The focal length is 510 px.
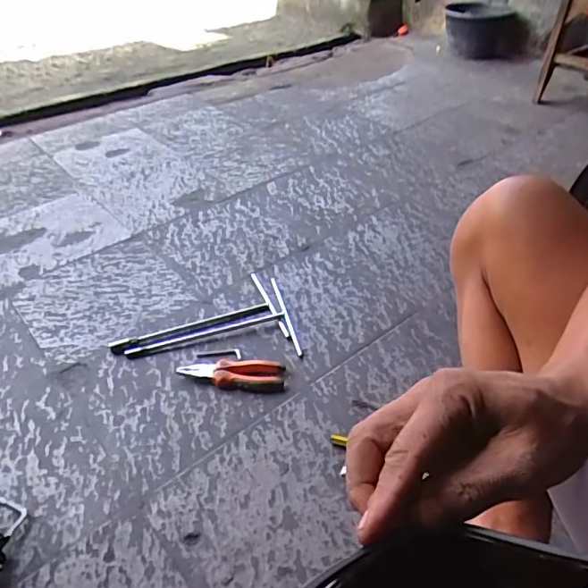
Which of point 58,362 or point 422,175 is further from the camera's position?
point 422,175

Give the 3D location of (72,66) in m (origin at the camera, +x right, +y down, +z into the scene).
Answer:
(-0.972, -0.999, 2.237)

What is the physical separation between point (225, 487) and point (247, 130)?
44.91 inches

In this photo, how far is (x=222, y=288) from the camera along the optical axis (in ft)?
3.310

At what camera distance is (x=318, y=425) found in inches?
30.41

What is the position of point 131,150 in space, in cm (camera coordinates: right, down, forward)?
(-46.3, -41.0, 145.4)

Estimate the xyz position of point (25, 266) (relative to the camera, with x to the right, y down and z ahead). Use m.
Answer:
(-0.565, -0.057, 1.072)

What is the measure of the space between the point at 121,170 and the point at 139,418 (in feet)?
2.719

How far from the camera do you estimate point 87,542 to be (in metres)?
0.645

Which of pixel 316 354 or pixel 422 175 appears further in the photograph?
pixel 422 175

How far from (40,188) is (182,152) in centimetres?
38.6

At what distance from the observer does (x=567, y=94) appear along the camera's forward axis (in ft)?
5.638

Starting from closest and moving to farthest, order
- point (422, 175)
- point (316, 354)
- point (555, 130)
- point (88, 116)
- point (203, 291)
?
point (316, 354)
point (203, 291)
point (422, 175)
point (555, 130)
point (88, 116)

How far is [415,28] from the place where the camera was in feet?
7.626

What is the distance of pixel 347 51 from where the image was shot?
220.4 centimetres

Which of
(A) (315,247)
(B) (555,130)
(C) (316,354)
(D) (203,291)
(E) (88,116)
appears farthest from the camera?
(E) (88,116)

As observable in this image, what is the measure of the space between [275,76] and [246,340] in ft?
4.531

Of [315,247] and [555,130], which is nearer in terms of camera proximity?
[315,247]

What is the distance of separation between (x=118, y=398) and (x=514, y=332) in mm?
609

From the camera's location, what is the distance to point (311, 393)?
81.6 centimetres

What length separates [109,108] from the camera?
1728 mm

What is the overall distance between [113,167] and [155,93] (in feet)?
2.037

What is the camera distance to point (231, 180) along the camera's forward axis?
4.319 ft
